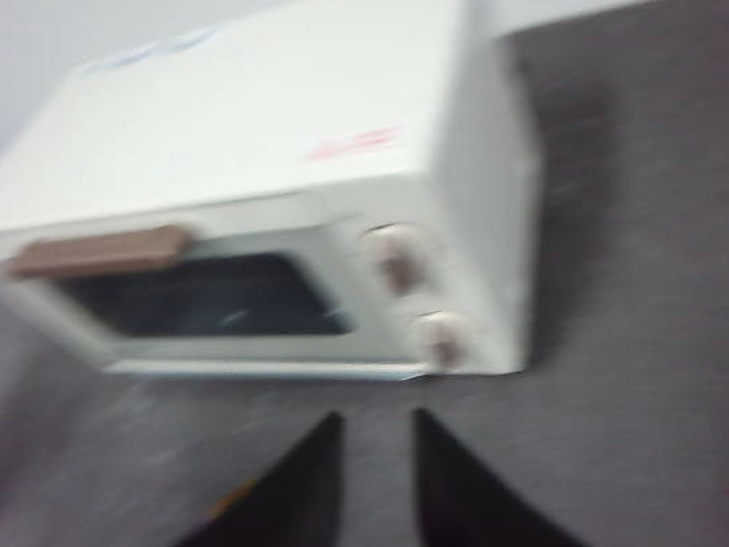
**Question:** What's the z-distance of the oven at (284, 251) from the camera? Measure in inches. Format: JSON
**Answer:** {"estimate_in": 13.3}

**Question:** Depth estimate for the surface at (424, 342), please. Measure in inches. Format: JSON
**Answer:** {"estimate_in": 14.6}

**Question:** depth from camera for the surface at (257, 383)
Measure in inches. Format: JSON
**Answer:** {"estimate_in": 19.5}

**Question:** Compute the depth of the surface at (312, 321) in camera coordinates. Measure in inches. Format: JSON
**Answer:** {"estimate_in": 15.4}

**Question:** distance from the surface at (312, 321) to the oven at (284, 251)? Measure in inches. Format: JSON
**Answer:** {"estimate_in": 2.8}

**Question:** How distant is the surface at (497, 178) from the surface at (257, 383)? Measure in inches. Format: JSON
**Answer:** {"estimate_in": 10.2}

